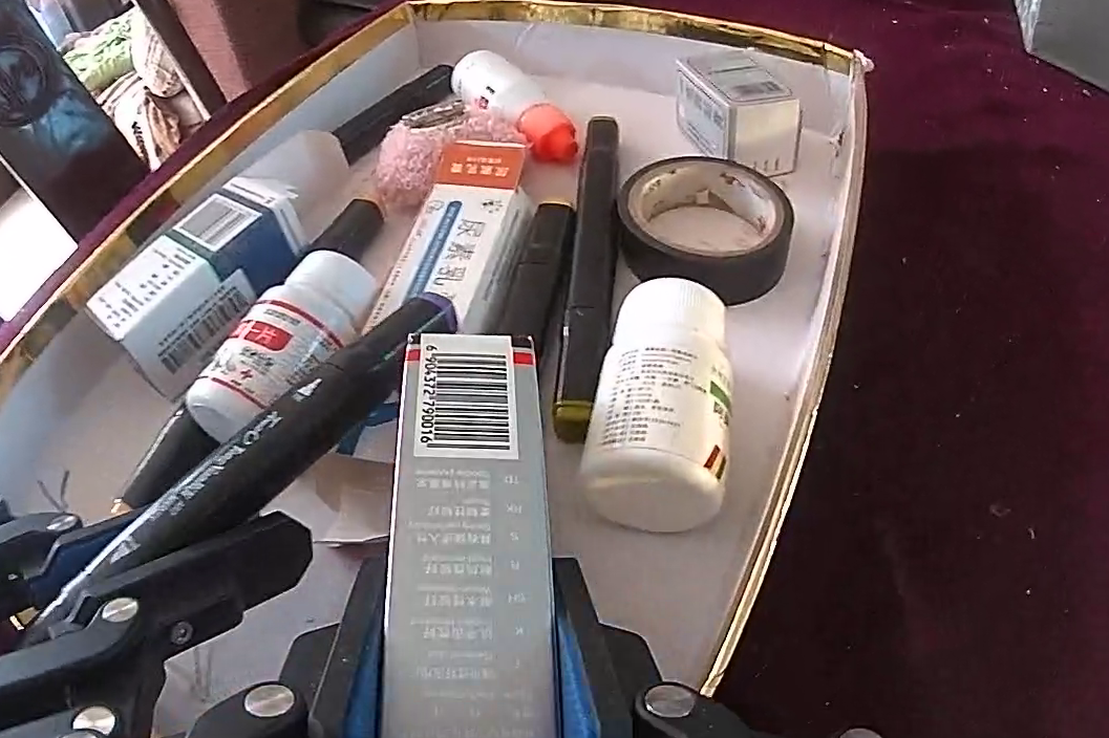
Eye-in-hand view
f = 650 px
sensor-to-white bottle @ column 652, row 470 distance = 13.2cm.
the white bottle @ column 652, row 470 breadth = 3.1cm.
